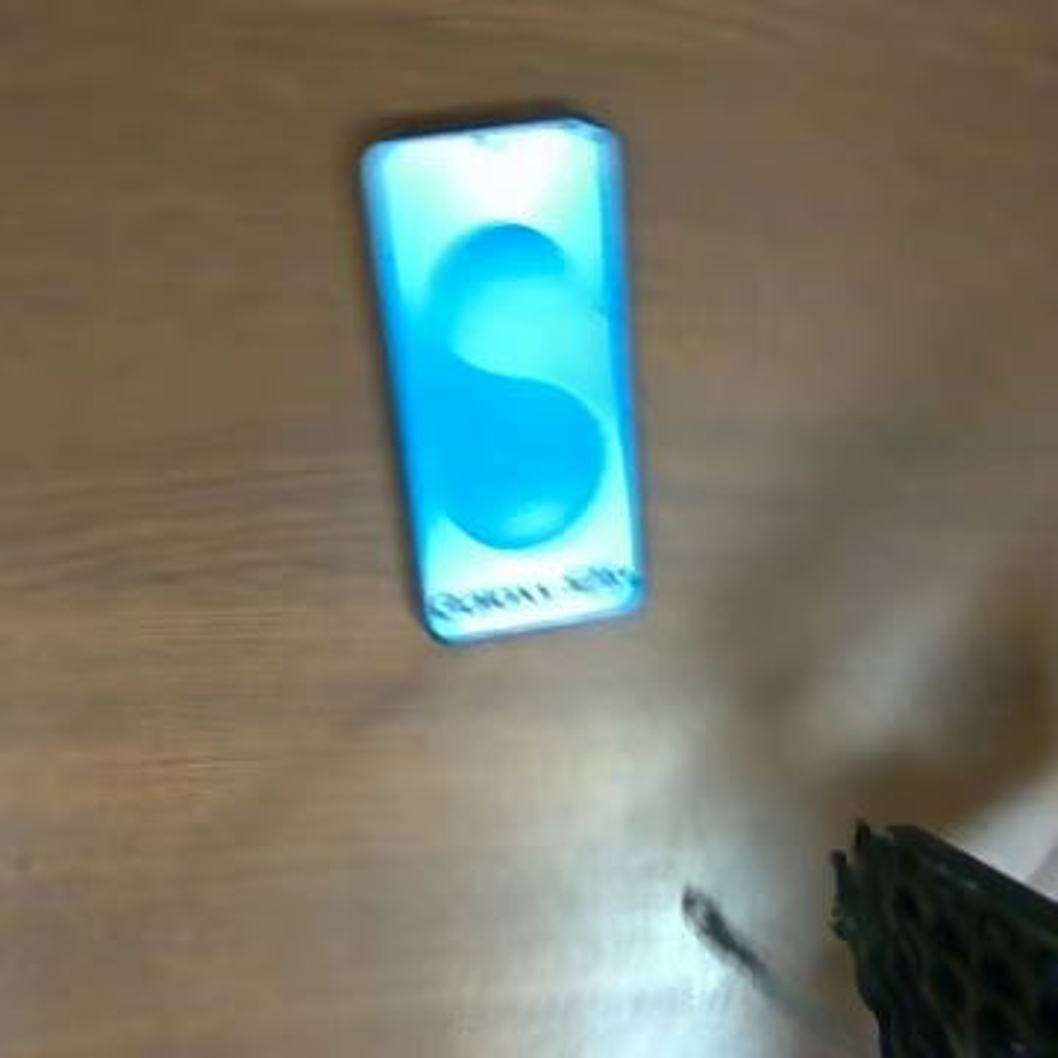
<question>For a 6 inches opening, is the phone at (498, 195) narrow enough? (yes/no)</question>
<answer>yes</answer>
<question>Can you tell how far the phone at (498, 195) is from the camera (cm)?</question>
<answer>28.7 centimeters</answer>
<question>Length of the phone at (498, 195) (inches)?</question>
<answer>6.3 inches</answer>
